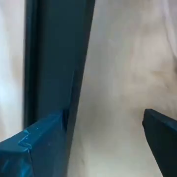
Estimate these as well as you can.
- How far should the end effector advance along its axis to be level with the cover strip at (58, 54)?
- Still 4.9 cm.
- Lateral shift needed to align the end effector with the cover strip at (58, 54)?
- It's 3.9 cm to the left.
